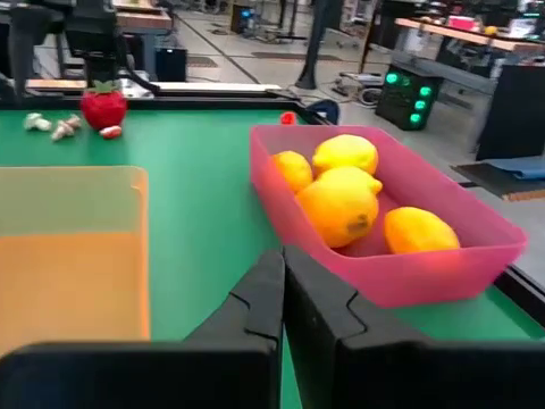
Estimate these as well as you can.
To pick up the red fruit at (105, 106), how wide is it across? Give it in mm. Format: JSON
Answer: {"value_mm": 61}
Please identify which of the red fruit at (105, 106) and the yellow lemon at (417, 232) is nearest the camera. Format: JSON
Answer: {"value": "yellow lemon"}
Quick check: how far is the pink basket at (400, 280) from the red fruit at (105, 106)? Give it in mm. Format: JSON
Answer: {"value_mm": 445}
